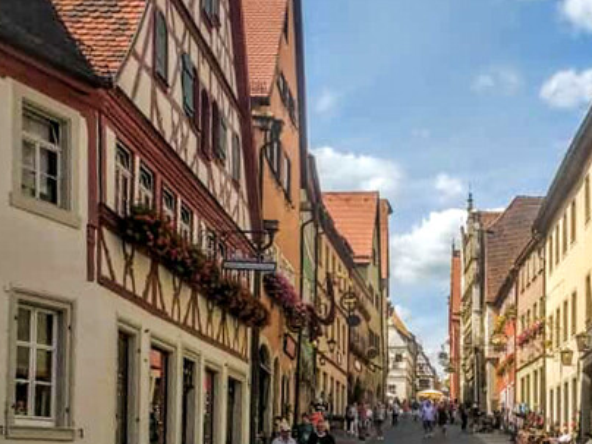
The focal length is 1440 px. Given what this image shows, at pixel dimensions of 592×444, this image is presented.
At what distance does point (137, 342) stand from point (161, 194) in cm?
283

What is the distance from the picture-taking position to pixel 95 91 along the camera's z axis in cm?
1870

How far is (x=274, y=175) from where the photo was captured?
119 ft

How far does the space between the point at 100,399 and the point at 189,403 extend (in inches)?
270

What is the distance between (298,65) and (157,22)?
18879 mm

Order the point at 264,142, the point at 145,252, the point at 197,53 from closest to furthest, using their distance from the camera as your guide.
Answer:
the point at 145,252 < the point at 197,53 < the point at 264,142

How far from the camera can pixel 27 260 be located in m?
17.1

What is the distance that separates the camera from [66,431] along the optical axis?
17972 mm

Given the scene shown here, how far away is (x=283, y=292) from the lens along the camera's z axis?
3513 centimetres

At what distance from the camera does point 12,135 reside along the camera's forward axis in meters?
16.9

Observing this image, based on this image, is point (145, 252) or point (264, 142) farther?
point (264, 142)

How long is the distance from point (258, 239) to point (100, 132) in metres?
11.4

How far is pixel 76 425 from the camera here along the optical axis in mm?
18233

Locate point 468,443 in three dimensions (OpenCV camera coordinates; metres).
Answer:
(6.39, 8.21, 53.41)

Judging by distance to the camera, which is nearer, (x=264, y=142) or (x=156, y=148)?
(x=156, y=148)

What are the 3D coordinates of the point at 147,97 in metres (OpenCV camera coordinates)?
(-2.18, -1.83, 21.35)

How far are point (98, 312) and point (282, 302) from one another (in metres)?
16.8

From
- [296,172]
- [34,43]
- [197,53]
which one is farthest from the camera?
[296,172]

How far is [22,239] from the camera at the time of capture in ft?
56.0

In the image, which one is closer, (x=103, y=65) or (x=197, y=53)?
(x=103, y=65)

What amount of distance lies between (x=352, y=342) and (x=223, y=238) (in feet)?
140

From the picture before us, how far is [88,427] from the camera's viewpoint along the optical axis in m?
18.7

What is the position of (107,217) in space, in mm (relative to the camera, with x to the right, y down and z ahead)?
(-2495, -60, 19342)
